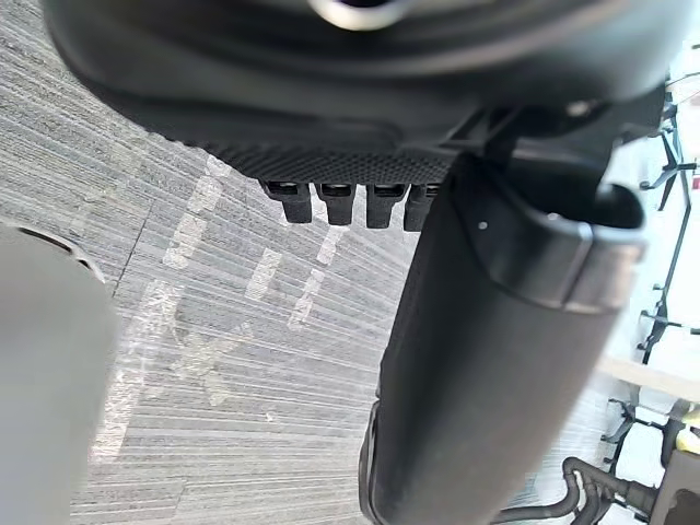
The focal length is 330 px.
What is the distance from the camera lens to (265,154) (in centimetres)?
7.3

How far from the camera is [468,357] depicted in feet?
0.148

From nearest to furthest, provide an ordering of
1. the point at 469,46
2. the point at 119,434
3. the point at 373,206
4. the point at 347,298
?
the point at 469,46
the point at 373,206
the point at 119,434
the point at 347,298

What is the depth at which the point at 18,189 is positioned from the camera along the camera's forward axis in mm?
427

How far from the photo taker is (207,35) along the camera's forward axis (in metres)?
0.036

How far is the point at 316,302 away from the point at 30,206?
50.4 centimetres

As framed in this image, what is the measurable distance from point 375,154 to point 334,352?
0.796 metres

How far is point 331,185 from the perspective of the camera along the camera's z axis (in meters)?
0.109

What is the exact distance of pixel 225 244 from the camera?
626mm

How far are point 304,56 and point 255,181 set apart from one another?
2.143ft

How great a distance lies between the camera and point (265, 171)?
0.282 ft

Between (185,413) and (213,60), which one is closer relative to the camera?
(213,60)

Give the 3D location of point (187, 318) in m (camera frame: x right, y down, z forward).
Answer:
(-0.332, 0.073, 0.604)

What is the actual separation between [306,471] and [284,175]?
909mm

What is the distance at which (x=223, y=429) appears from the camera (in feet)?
2.219

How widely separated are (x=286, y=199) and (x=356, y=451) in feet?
3.107

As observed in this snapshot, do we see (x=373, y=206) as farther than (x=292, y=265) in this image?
No

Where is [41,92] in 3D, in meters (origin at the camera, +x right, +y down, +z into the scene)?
(-0.437, -0.251, 0.424)

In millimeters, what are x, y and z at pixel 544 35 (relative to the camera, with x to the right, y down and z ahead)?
(19, -26, 35)

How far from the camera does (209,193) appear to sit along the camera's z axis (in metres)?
0.583

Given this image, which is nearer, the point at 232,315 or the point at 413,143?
the point at 413,143

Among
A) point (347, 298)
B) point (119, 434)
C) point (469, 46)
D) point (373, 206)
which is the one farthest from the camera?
point (347, 298)

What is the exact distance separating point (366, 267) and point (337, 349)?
0.224m
